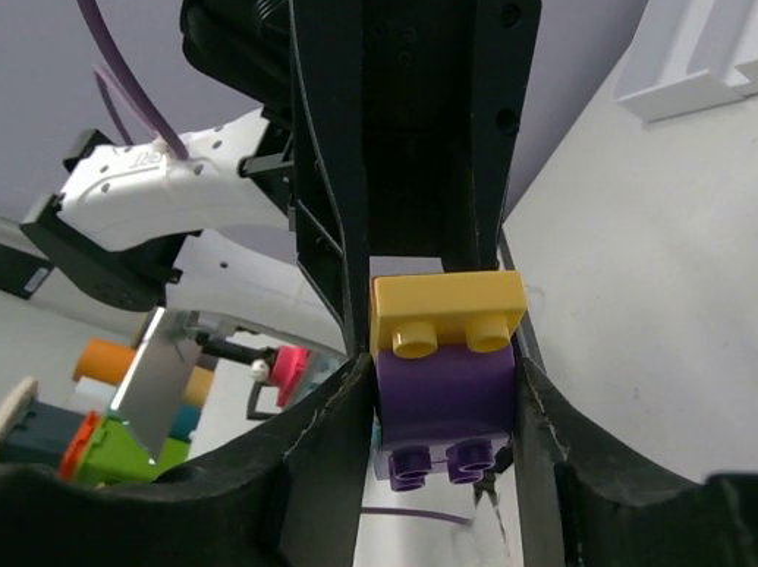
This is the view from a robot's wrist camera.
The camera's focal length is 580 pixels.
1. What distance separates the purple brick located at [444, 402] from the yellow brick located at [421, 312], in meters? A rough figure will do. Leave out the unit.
0.02
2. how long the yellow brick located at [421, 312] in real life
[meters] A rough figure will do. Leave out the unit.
0.03
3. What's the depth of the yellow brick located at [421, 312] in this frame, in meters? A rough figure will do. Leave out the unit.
0.12
